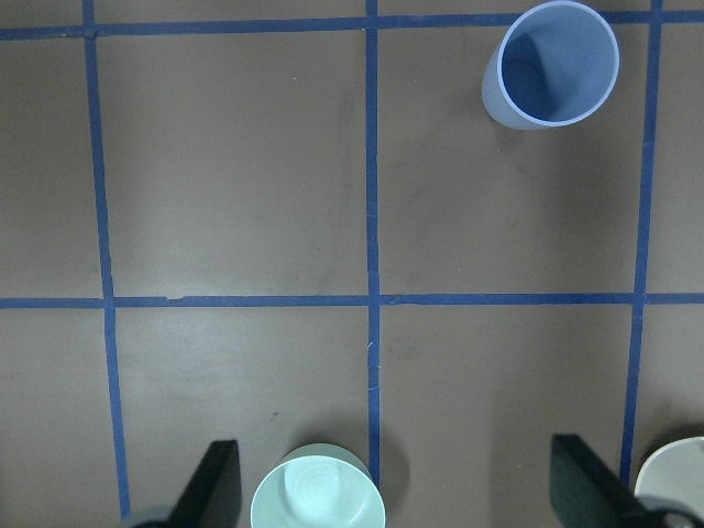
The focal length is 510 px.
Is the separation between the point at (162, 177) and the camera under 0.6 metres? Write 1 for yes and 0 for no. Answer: 1
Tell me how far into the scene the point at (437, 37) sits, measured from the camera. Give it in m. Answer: 0.432 metres
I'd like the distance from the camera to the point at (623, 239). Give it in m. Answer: 0.452 metres
